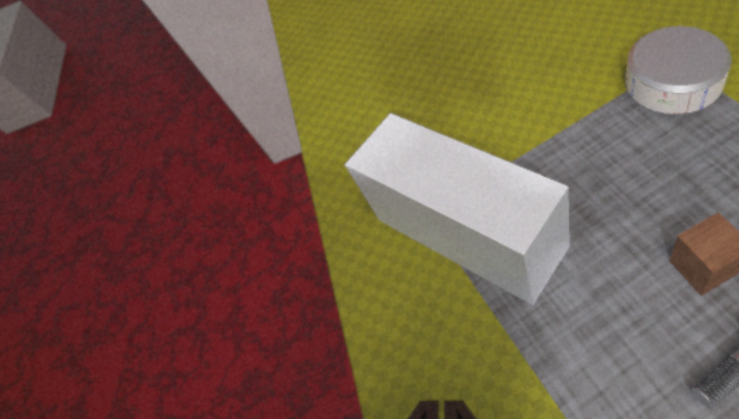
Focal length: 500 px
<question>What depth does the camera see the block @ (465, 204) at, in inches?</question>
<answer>13 inches</answer>
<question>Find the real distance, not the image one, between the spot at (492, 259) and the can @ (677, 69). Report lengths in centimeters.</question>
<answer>24 centimeters</answer>
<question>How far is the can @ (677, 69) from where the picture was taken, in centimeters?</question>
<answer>39 centimeters</answer>
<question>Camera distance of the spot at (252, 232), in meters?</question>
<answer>1.34 meters</answer>
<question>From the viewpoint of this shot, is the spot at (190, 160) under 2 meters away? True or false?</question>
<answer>true</answer>
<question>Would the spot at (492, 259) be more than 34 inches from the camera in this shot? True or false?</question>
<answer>false</answer>
